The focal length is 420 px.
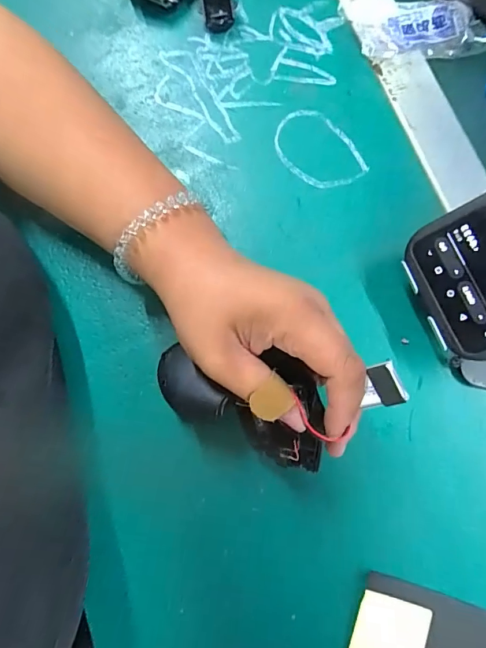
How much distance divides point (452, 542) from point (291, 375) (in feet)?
0.47

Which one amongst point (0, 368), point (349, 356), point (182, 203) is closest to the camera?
point (349, 356)

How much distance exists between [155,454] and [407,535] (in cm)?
15.6

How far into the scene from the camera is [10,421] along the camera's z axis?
205 millimetres

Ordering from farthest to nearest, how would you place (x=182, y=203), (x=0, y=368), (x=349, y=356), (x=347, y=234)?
(x=347, y=234)
(x=182, y=203)
(x=0, y=368)
(x=349, y=356)

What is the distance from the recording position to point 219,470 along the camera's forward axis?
0.26 metres

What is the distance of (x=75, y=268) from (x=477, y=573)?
1.021 ft

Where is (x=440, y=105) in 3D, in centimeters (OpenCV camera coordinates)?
(14.3, -15.9, 29.1)

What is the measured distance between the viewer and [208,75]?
12.05 inches

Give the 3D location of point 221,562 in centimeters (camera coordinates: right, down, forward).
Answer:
(-1.2, 13.9, 25.4)

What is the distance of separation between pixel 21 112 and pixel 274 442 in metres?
0.24

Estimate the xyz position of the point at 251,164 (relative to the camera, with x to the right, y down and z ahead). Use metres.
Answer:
(0.006, -0.114, 0.294)

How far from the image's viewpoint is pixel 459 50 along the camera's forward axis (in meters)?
0.30

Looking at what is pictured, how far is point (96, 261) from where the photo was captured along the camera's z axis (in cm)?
29.1

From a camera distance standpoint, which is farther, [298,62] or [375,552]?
[298,62]

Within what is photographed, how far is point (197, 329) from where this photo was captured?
21.1 cm

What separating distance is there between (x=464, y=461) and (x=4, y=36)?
37.3 centimetres

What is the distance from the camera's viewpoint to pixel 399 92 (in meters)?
0.30

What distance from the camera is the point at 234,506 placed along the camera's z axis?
258mm

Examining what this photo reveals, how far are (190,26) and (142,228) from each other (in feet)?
0.65

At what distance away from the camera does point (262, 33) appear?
0.31 metres

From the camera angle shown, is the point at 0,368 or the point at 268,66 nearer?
the point at 0,368

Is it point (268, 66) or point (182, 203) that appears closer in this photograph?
point (182, 203)
